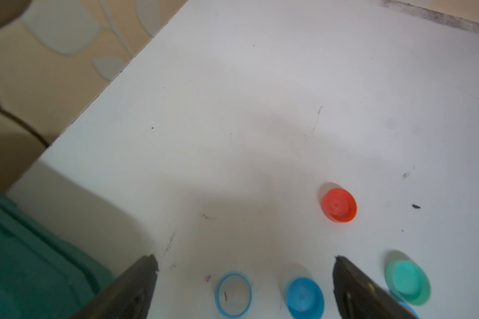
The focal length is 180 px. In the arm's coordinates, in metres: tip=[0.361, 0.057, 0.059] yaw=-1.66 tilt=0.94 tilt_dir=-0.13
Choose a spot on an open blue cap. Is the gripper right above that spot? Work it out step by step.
Open blue cap: at (233, 295)
Spot straight below the gripper: (239, 263)
Offset right in the picture: about -0.005 m
Offset up in the picture: about -0.019 m
Picture right, in the arm's axes = (cos(yaw), sin(yaw)) = (cos(-1.66), sin(-1.66)) = (-0.089, -0.996)
Picture up, in the arm's axes = (-sin(yaw), cos(yaw)) = (0.996, -0.089)
Move = offset right * picture right + offset up * picture up = -0.005 * (-0.089, -0.996) + (-0.019) * (0.996, -0.089) = (-0.018, 0.007) m
New position = tip + move = (0.361, 0.057) + (-0.018, 0.007) = (0.343, 0.064) m
Distance to move = sqrt((-0.018)^2 + 0.007^2) = 0.019 m
Lined up (within 0.02 m)? 0.019 < 0.02, so yes
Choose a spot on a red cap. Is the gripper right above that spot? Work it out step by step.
Red cap: at (339, 206)
Spot straight below the gripper: (239, 263)
Offset right in the picture: about 0.085 m
Offset up in the picture: about 0.041 m
Picture right, in the arm's axes = (cos(yaw), sin(yaw)) = (cos(-1.66), sin(-1.66)) = (-0.089, -0.996)
Picture up, in the arm's axes = (-sin(yaw), cos(yaw)) = (0.996, -0.089)
Move = offset right * picture right + offset up * picture up = 0.085 * (-0.089, -0.996) + 0.041 * (0.996, -0.089) = (0.033, -0.088) m
New position = tip + move = (0.361, 0.057) + (0.033, -0.088) = (0.394, -0.031) m
Distance to move = sqrt(0.033^2 + (-0.088)^2) = 0.094 m
Lined up (within 0.02 m)? 0.094 >= 0.02, so no
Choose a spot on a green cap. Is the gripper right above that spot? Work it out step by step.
Green cap: at (407, 282)
Spot straight below the gripper: (239, 263)
Offset right in the picture: about 0.126 m
Offset up in the picture: about -0.013 m
Picture right, in the arm's axes = (cos(yaw), sin(yaw)) = (cos(-1.66), sin(-1.66)) = (-0.089, -0.996)
Picture up, in the arm's axes = (-sin(yaw), cos(yaw)) = (0.996, -0.089)
Move = offset right * picture right + offset up * picture up = 0.126 * (-0.089, -0.996) + (-0.013) * (0.996, -0.089) = (-0.024, -0.124) m
New position = tip + move = (0.361, 0.057) + (-0.024, -0.124) = (0.337, -0.067) m
Distance to move = sqrt((-0.024)^2 + (-0.124)^2) = 0.126 m
Lined up (within 0.02 m)? 0.126 >= 0.02, so no
